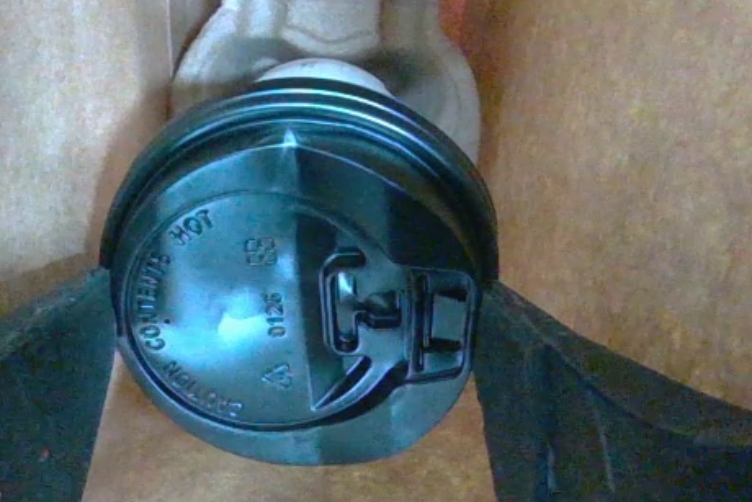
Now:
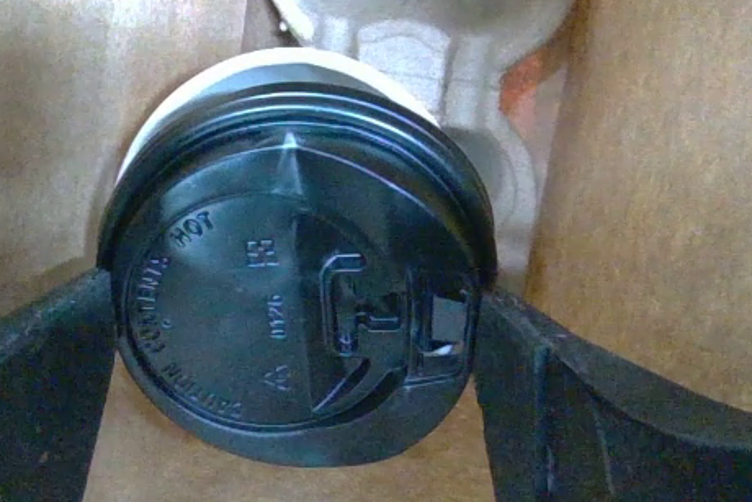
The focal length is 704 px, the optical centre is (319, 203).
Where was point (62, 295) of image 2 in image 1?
on the gripper
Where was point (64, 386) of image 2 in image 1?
on the gripper
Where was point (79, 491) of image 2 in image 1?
on the gripper
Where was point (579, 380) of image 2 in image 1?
on the gripper
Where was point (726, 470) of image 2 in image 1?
on the gripper
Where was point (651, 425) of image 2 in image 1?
on the gripper
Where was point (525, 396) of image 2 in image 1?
on the gripper
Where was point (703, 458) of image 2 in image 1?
on the gripper
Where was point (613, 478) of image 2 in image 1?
on the gripper
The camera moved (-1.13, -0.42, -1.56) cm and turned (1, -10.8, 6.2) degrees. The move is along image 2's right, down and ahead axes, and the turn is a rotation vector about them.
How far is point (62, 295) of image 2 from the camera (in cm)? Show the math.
Same point in image 1: it moves with the camera, so can't triangulate
Depth by eye ≈ 12.5 cm
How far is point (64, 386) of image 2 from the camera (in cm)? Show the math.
Same point in image 1: it moves with the camera, so can't triangulate
Depth by eye ≈ 11.7 cm
